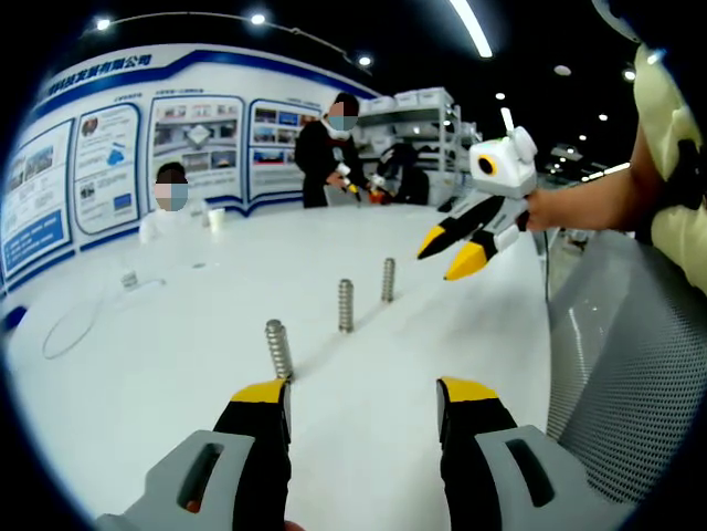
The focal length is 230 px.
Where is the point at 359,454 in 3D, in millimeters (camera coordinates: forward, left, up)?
(118, 0, -118)

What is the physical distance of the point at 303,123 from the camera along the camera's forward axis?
2.280 meters

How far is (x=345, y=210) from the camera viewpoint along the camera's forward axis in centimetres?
123.1

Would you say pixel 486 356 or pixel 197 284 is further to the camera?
pixel 197 284

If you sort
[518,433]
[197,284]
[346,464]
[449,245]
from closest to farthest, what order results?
[518,433], [346,464], [449,245], [197,284]

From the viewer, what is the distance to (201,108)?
1360 millimetres

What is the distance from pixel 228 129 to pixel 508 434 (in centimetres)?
248.8

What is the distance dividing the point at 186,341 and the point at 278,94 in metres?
2.691

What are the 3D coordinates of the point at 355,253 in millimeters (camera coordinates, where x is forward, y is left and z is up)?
(505, 8, 38)

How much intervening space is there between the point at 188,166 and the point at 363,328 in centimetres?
219.2

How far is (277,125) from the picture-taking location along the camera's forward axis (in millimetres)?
2052

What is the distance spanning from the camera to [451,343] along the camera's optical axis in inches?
8.93

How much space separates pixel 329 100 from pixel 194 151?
5.962 ft

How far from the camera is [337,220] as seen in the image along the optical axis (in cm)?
92.7

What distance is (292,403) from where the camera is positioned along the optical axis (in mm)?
155

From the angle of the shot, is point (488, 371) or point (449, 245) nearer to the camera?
point (488, 371)

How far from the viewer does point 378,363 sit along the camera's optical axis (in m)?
0.202

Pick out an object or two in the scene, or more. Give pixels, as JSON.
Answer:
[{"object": "mesh chair", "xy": [630, 366]}]
